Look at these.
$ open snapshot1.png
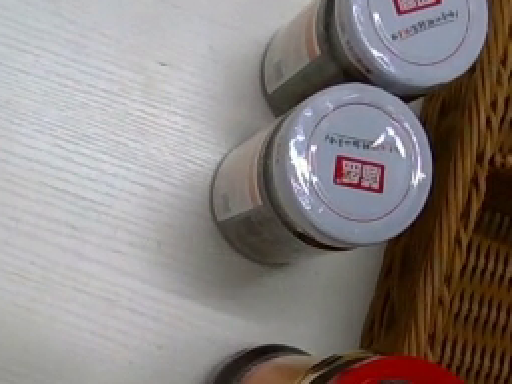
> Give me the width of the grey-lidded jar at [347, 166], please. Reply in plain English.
Close to 2.3 in.
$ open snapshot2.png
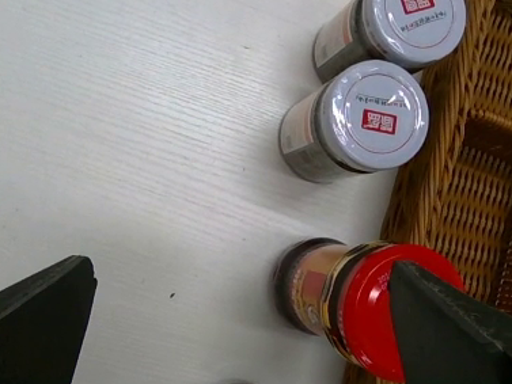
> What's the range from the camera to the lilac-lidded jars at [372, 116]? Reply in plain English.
Roughly 11.5 in from the viewpoint.
